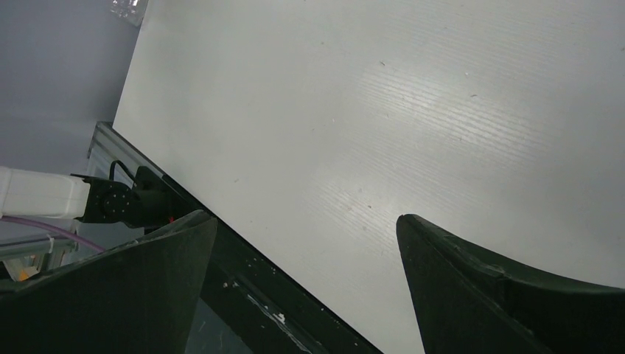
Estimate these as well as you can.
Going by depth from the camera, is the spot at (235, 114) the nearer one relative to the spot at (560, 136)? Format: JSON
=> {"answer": false}
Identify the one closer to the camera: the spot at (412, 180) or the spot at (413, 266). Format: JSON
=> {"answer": "spot at (413, 266)"}
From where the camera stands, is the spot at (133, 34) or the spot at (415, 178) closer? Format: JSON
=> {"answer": "spot at (415, 178)"}
